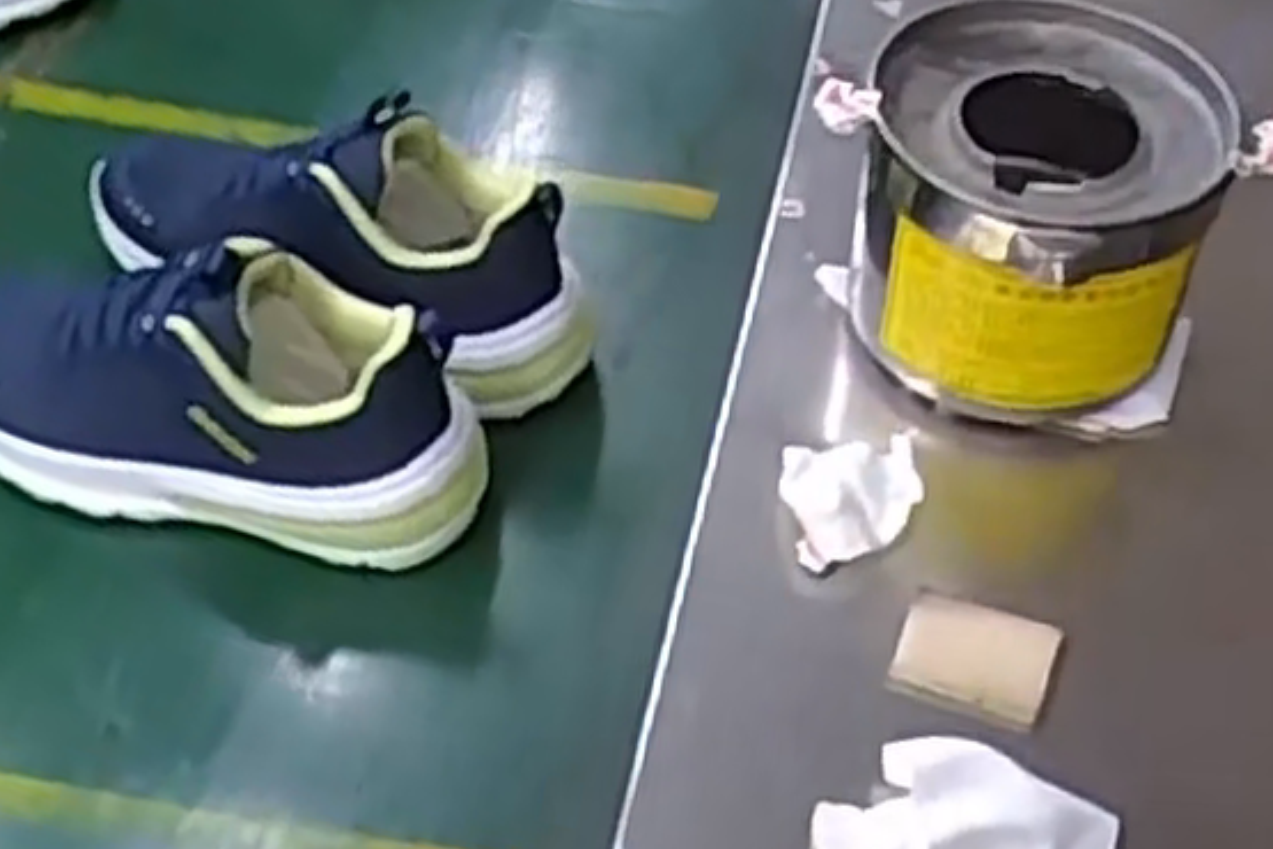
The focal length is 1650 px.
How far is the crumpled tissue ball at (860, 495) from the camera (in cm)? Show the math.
Edge pixels: (779, 496), (923, 496)
Actual span ≈ 5.6 cm
Span in pixels = 923 - 779 = 144 px
Distance = focal length * actual span / span in pixels = 1650 * 5.6 / 144 = 64.2 cm
